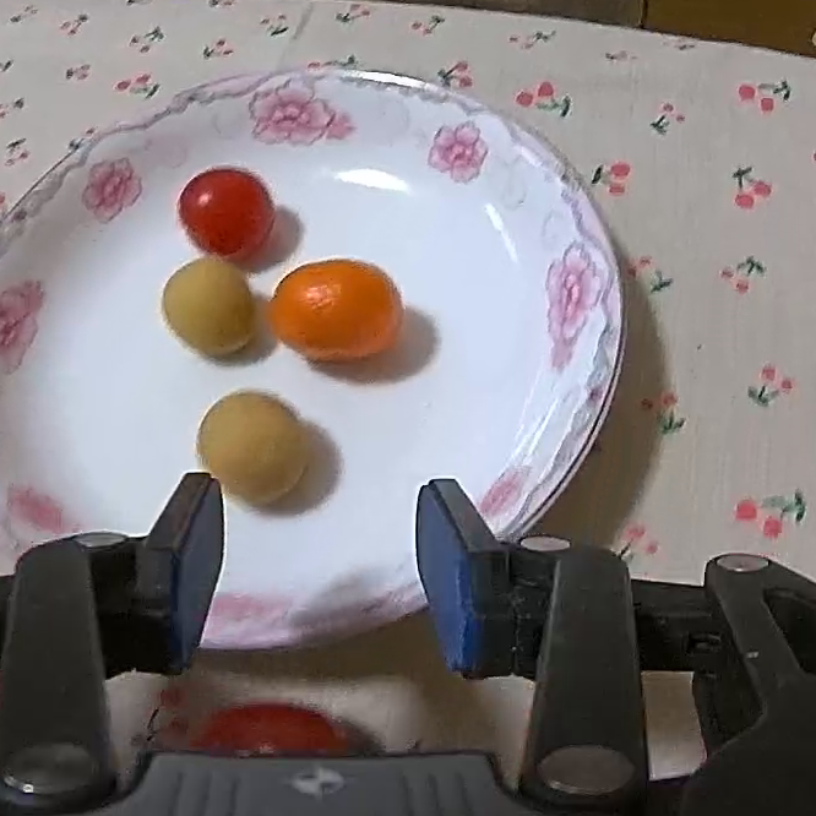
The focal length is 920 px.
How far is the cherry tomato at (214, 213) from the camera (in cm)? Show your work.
Physical size ≈ 2.9 cm
Edge pixels: (178, 213), (273, 213)
Size in pixels = 273 - 178 = 95 px
Depth = focal length * physical size / size in pixels = 920 * 2.9 / 95 = 28.1 cm
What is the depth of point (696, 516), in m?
0.216
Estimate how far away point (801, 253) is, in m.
0.257
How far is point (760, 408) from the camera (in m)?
0.230
